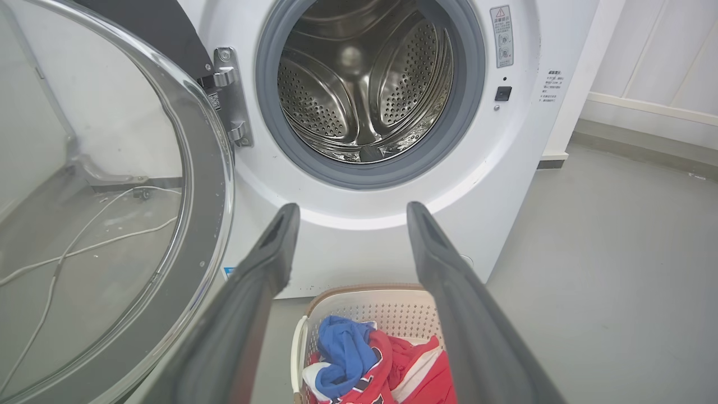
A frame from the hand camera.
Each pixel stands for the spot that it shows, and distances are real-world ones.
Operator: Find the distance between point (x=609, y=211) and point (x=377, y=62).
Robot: About 98.4 cm
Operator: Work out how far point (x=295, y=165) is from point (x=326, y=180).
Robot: About 5.9 cm
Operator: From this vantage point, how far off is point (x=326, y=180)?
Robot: About 48.9 cm
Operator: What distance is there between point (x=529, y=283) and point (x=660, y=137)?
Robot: About 141.6 cm
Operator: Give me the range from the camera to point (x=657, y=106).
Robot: About 132.3 cm
